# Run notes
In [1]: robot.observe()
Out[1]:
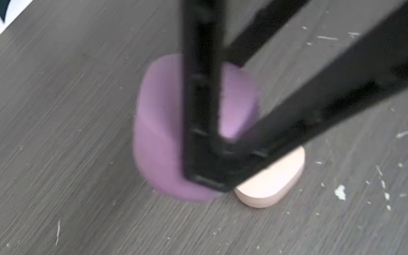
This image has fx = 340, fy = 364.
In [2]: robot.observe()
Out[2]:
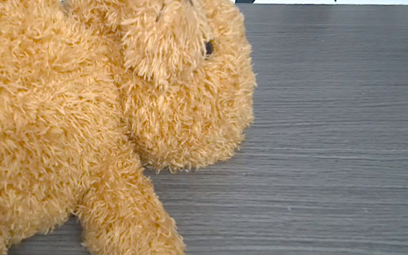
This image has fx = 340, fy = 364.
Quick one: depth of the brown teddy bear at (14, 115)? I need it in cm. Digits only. 14.1
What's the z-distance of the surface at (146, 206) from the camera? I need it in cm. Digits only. 17.1
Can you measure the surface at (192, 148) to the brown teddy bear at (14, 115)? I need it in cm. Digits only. 10.3
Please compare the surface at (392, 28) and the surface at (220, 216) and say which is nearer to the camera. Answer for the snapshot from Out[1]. surface at (392, 28)
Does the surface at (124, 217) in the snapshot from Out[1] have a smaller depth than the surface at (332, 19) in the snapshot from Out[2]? Yes
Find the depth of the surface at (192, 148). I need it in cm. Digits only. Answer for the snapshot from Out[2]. 20.6
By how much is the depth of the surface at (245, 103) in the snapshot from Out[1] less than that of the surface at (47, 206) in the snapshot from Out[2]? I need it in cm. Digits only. 3.6
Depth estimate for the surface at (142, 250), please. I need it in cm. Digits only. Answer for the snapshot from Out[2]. 15.4
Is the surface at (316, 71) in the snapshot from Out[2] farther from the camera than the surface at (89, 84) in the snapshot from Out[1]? No
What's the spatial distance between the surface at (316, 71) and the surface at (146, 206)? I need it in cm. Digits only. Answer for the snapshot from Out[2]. 23.1
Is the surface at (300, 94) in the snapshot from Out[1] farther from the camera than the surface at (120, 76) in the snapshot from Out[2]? No
